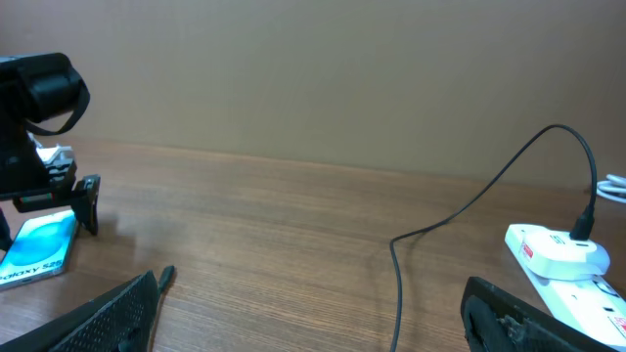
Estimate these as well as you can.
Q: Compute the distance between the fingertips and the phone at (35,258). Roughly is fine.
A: 435 mm.
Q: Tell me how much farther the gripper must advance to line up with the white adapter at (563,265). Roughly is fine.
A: 171 mm.
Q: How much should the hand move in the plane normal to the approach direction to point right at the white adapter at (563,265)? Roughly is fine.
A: Right: 246 mm, down: 136 mm.
